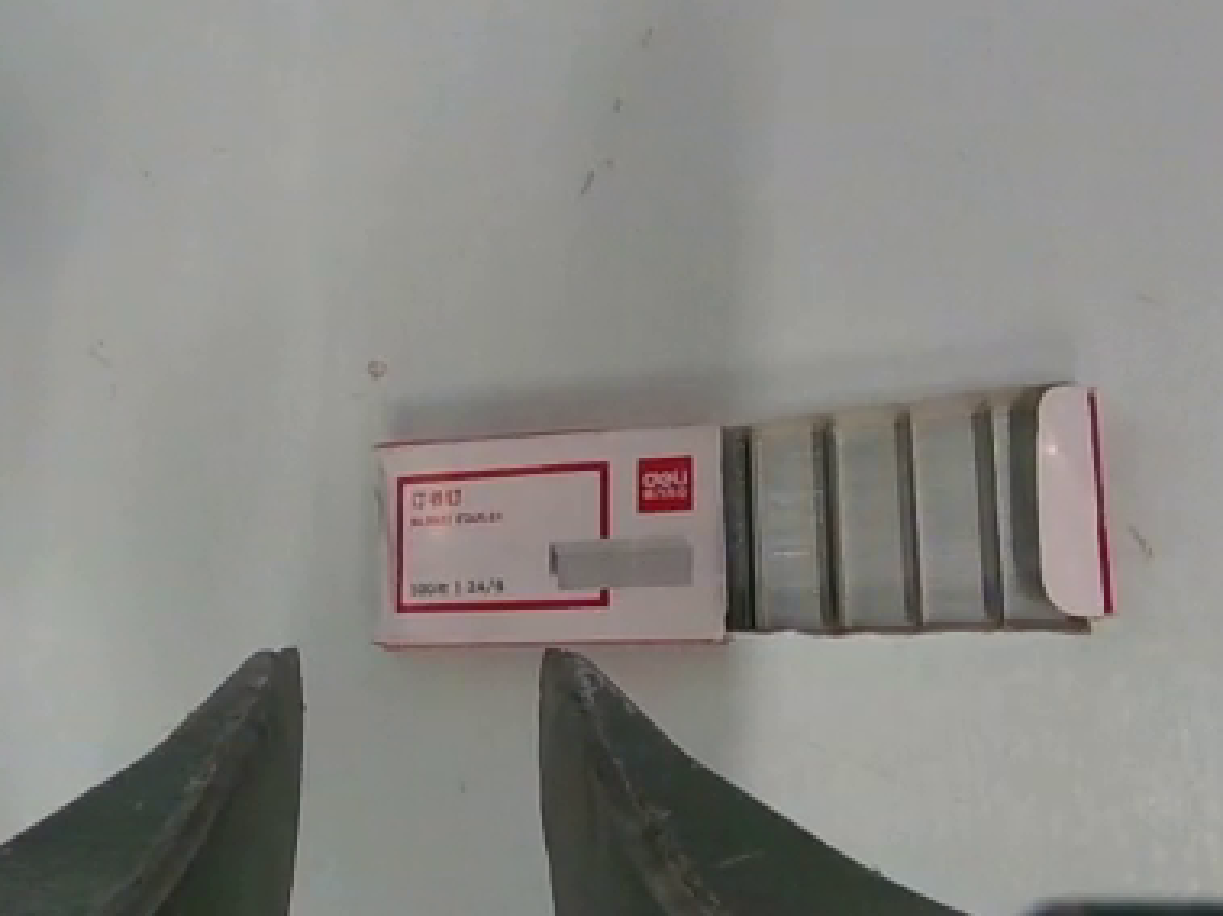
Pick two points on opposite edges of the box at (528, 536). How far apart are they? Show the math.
Actual size ≈ 6.5 cm
Endpoints: (382, 541), (724, 531)
Apparent size = √((724 - 382)² + (541 - 531)²) = 342 px
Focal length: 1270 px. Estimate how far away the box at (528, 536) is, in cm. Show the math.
Depth = focal length × actual size / apparent size = 1270 × 6.5 / 342 = 24.1 cm
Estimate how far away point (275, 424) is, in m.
0.27
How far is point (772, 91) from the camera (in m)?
0.24
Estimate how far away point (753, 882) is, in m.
0.08
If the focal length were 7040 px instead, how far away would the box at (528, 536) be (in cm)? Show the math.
Depth = focal length × actual size / apparent size = 7040 × 6.5 / 342 = 133.8 cm
